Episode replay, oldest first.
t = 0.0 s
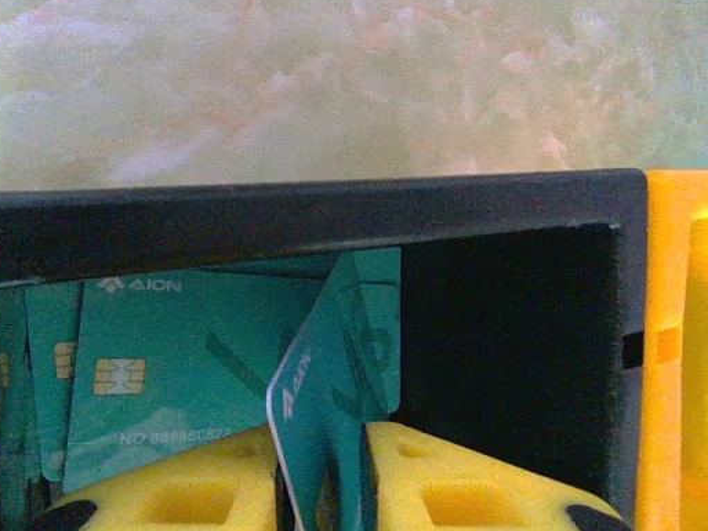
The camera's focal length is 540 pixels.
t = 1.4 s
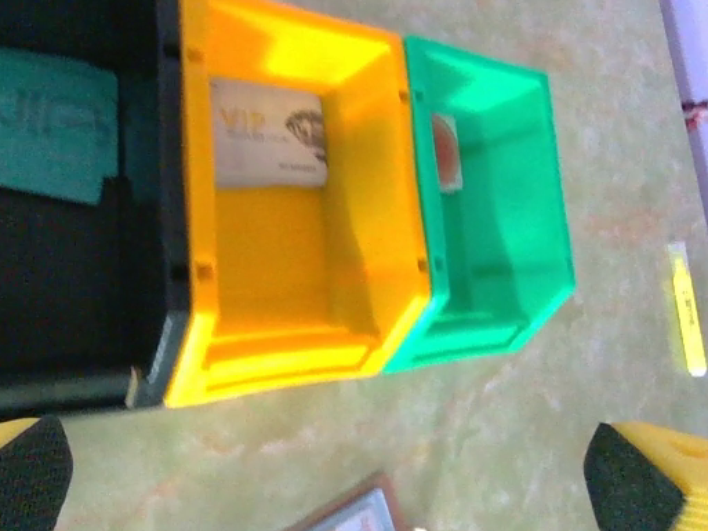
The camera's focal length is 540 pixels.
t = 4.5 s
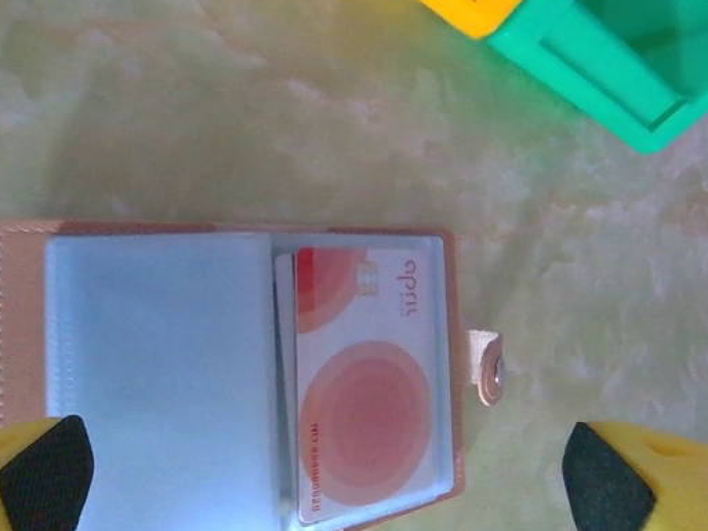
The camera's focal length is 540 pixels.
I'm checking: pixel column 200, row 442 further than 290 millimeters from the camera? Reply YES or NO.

NO

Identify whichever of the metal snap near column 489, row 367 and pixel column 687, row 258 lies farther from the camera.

pixel column 687, row 258

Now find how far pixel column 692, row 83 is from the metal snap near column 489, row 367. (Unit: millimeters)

174 millimeters

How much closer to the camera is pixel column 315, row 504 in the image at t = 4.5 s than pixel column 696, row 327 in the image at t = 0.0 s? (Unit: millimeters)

42 millimeters

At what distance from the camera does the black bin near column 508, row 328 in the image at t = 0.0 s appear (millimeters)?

130 millimeters

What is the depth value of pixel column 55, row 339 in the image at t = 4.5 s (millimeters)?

128 millimeters

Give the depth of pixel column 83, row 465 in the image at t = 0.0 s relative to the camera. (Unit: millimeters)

122 millimeters

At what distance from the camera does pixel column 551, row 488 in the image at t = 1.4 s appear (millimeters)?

431 millimeters

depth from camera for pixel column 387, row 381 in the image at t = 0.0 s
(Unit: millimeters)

162 millimeters

